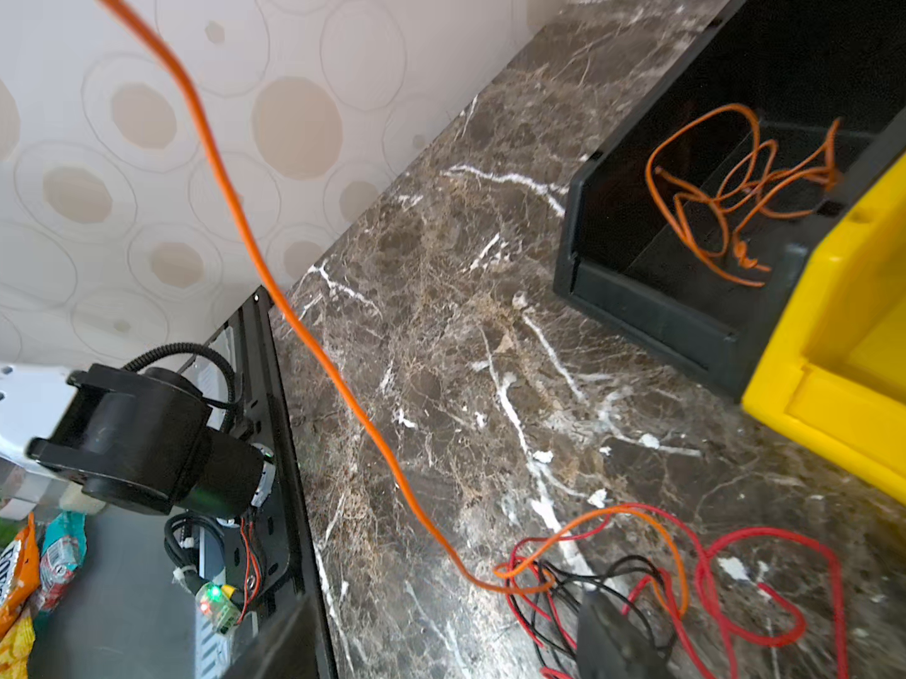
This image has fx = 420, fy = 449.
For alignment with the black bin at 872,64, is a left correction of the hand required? no
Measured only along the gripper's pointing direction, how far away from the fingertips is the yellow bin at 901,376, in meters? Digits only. 0.095
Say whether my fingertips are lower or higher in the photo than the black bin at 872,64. lower
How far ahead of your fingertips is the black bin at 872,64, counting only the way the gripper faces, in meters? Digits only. 0.188
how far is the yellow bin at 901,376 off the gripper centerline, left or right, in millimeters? 194 to the right
